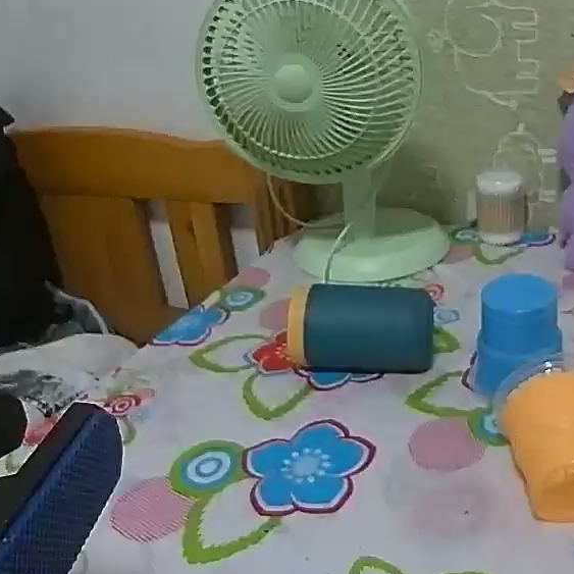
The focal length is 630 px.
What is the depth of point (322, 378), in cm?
49.1
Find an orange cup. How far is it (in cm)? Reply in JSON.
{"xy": [557, 427], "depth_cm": 33.1}
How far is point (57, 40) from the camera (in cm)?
91.1
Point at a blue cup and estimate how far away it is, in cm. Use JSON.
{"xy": [517, 335], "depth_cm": 41.5}
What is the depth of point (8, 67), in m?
0.982
